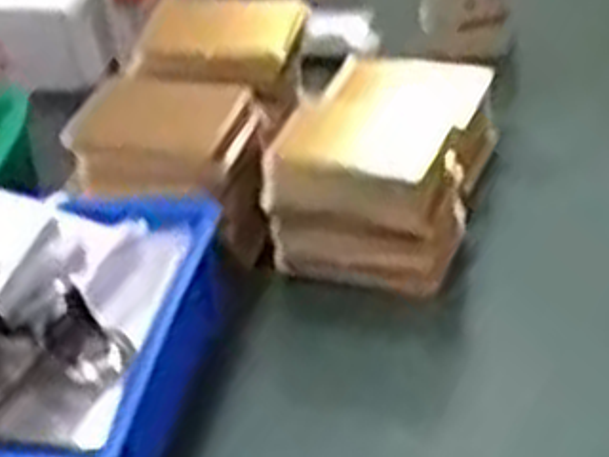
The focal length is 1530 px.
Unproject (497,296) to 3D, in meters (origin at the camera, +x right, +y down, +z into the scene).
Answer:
(0.103, 0.036, 0.810)

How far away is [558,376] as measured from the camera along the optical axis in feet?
2.45

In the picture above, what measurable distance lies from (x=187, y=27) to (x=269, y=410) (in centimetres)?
25.7

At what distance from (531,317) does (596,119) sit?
0.18 meters

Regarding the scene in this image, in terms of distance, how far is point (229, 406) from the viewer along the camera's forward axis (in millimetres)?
763

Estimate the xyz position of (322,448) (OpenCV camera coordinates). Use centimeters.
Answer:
(0.9, 10.5, 72.9)

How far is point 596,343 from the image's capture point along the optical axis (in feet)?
2.50

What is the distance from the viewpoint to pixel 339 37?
38.97 inches

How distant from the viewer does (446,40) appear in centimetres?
98.5

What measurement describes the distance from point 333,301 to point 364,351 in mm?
43

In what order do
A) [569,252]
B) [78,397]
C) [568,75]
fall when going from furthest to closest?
[568,75] > [569,252] > [78,397]

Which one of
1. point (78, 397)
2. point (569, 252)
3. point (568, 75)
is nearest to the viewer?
point (78, 397)

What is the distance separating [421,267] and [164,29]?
214 mm

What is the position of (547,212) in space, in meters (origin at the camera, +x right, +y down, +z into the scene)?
(0.139, -0.009, 0.866)

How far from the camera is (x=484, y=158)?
893mm

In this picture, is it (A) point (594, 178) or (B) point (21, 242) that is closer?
(B) point (21, 242)

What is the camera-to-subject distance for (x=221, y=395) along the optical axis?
0.78m

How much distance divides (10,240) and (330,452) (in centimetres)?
18.4

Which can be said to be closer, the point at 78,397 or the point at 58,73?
the point at 78,397

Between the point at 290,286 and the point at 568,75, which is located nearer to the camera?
the point at 290,286

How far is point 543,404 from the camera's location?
2.400 ft

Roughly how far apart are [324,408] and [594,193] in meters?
0.22

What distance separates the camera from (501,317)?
31.40 inches
